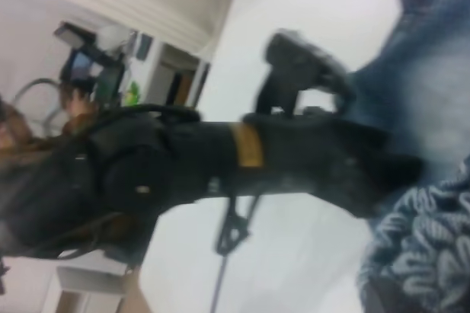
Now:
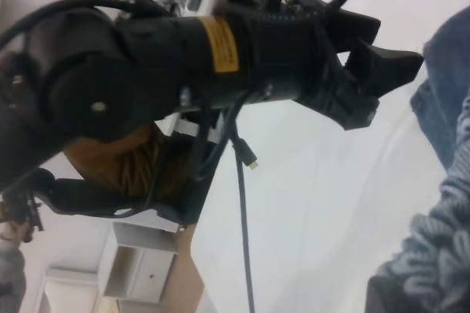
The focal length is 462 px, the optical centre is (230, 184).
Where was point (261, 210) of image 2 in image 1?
[204, 236]
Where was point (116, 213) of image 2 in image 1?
[61, 255]
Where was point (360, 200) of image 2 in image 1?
[286, 221]
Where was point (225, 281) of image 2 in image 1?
[171, 305]
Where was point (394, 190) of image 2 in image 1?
[312, 211]
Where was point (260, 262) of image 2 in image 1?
[203, 284]
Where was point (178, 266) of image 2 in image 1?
[125, 310]
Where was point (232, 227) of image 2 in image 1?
[178, 254]
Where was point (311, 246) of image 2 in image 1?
[247, 264]
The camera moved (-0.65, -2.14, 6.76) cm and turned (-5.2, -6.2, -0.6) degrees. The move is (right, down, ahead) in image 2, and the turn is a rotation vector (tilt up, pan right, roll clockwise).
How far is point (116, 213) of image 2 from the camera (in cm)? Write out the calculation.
Same point in image 1: (61, 255)
Lens distortion: small
Without the rotation = (61, 255) rotated by (5.2, 6.2, 0.6) degrees = (117, 209)
Disparity in y = 209 - 213 = -4 px, too small to triangulate
Depth ≈ 233.6 cm
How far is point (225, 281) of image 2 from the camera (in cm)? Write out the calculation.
Same point in image 1: (171, 305)
Lens distortion: small
Without the rotation = (171, 305) rotated by (5.2, 6.2, 0.6) degrees = (221, 260)
Disparity in y = 260 - 281 = -21 px
Pixels from centre = 260 - 184 = 76 px
Depth = (focal length · move down - pixels from centre · move ahead) / disparity = (462 · (-2.14) - 76 · 6.76) / (-21) = (-988.68 - 513.76) / (-21) = -1502.44 / (-21) = 71.5 cm
